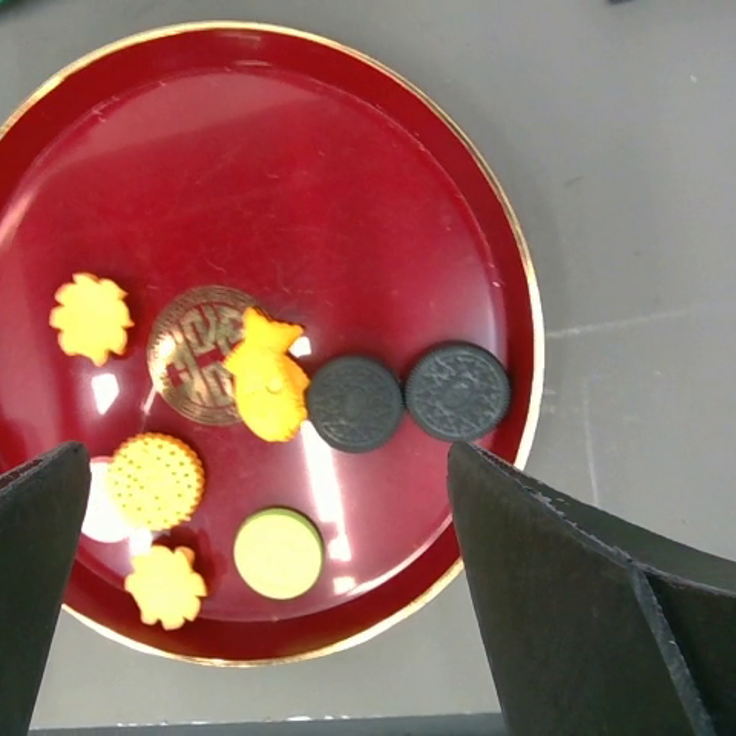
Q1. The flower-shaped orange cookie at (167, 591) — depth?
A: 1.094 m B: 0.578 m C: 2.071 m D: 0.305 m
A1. D

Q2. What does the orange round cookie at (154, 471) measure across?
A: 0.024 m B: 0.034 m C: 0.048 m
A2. C

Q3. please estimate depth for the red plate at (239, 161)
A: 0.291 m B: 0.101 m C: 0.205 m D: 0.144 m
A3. A

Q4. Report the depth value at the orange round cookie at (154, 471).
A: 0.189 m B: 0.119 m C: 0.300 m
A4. C

